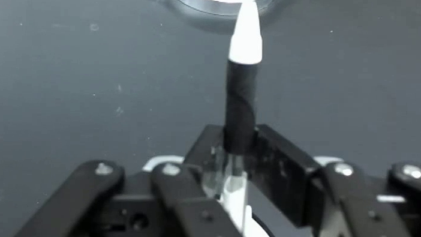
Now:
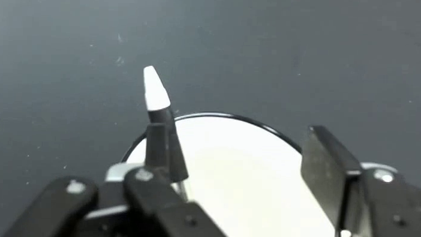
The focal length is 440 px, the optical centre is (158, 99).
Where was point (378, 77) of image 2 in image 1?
[350, 130]
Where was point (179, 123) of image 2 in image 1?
hidden
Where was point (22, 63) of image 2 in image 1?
[32, 113]
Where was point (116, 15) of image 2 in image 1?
[116, 64]
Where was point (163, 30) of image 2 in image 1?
[159, 80]
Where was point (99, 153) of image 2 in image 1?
hidden
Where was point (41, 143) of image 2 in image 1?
[49, 192]
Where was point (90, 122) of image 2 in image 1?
hidden
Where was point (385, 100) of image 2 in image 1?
[354, 154]
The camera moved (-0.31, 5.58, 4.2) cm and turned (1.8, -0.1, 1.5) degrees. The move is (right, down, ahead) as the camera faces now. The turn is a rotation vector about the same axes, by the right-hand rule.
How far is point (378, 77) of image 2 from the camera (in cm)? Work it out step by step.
Match in image 1: (350, 130)
Lens distortion: small
Without the rotation = (350, 130) rotated by (-1.8, 0.1, -1.5) degrees = (352, 139)
Shift in y = 139 - 77 = 62 px
Pixels from centre = 139 - 99 = 40 px
Depth = (focal length * move down - pixels from centre * move ahead) / shift = (440 * 5.58 - 40 * 4.2) / 62 = (2455.2 - 168) / 62 = 2287.2 / 62 = 36.9 cm
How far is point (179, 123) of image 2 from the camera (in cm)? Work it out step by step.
Match in image 1: hidden, so can't triangulate
Depth by eye ~ 20.6 cm
